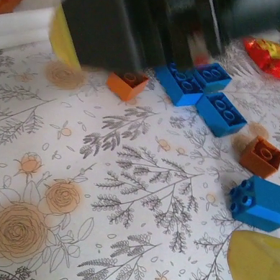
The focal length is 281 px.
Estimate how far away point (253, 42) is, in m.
0.441
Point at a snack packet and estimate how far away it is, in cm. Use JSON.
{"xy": [268, 55], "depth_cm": 42.3}
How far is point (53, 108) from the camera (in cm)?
27.2
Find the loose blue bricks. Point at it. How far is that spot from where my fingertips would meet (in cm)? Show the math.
Where the fingertips would meet: at (107, 247), depth ≈ 9.4 cm
Loose blue bricks: at (219, 111), depth ≈ 31.0 cm
Ahead = object depth − fingertip depth = 31.0 − 9.4 = 21.6 cm
Right of the fingertips ≈ 12.8 cm
Down from the fingertips ≈ -7.2 cm
Total distance = √(ahead² + right² + down²) = √(21.6² + 12.8² + (-7.2)²) = 26.1 cm
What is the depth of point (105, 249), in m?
0.207
